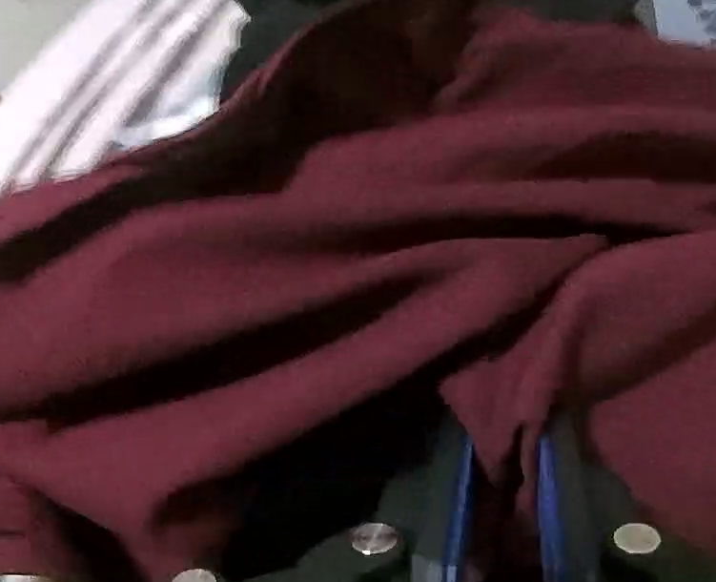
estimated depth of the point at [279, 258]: 11.6 cm
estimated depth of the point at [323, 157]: 13.1 cm
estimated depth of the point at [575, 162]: 11.8 cm
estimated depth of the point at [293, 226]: 11.5 cm
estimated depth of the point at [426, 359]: 10.7 cm
